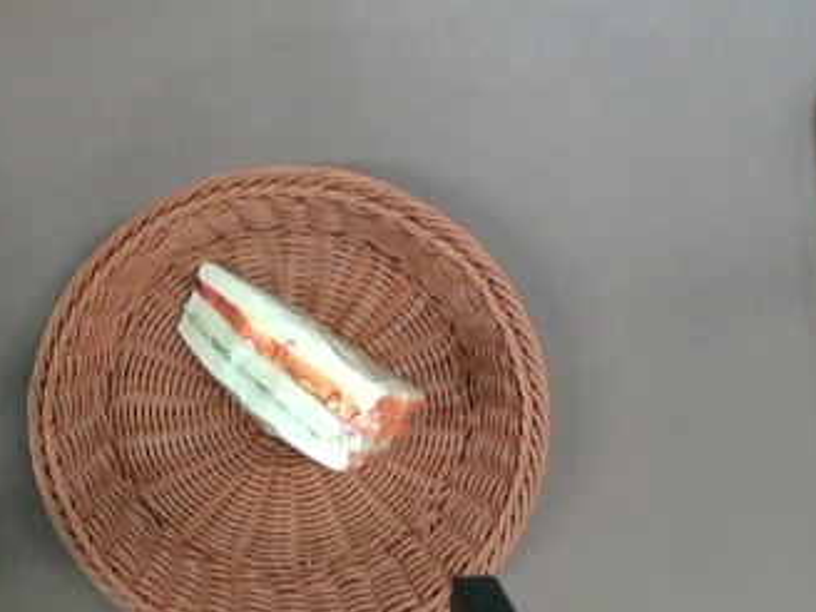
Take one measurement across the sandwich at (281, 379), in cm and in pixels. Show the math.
Real span ~ 6.0 cm
Opposite edges: (256, 419), (319, 323)
Span in the image = sqrt((319 - 256)**2 + (419 - 323)**2) = 115 px
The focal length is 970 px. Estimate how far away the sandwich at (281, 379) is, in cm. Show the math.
Distance from the camera = focal length * real span / span in the image = 970 * 6.0 / 115 = 50.6 cm
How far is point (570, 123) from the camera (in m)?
0.574
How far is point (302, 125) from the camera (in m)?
0.574
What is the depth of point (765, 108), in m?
0.571
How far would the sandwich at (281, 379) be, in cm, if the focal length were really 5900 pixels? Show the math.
Distance from the camera = focal length * real span / span in the image = 5900 * 6.0 / 115 = 307.8 cm
